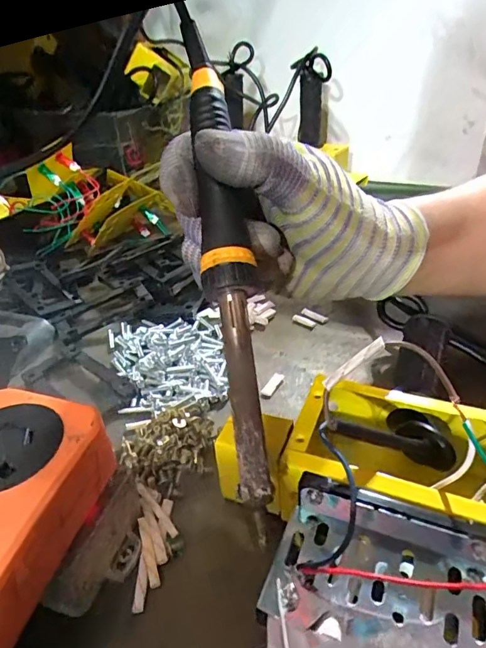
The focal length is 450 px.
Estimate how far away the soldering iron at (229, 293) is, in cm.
19.8
